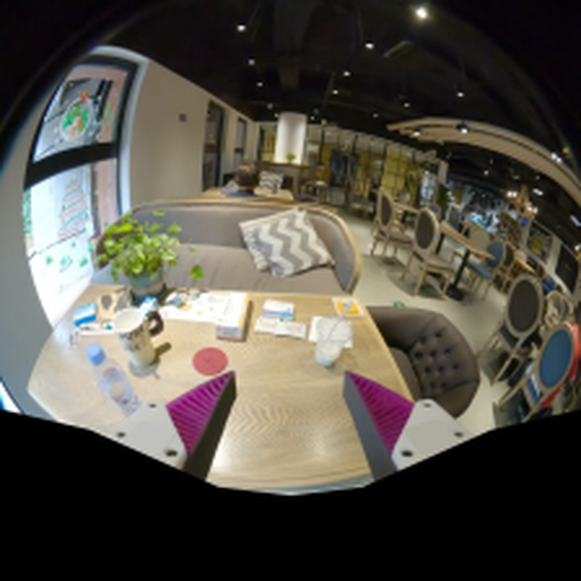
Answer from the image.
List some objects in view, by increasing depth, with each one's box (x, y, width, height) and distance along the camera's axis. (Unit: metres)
- white cup: [112, 309, 51, 57]; 0.443 m
- red round coaster: [192, 348, 36, 28]; 0.519 m
- green potted plant: [96, 213, 106, 85]; 0.548 m
- white box: [215, 293, 34, 47]; 0.580 m
- white paper sheet: [254, 316, 52, 24]; 0.655 m
- white box: [262, 298, 31, 21]; 0.694 m
- white paper sheet: [161, 293, 67, 29]; 0.698 m
- yellow card: [332, 298, 31, 18]; 0.794 m
- gray tufted armchair: [368, 306, 112, 112]; 0.804 m
- gray zigzag pillow: [254, 210, 81, 68]; 1.382 m
- gray zigzag pillow: [239, 208, 59, 64]; 1.481 m
- gray sofa: [132, 200, 229, 96]; 1.551 m
- gray zigzag pillow: [259, 171, 24, 18]; 3.374 m
- green potted plant: [436, 184, 18, 31]; 4.800 m

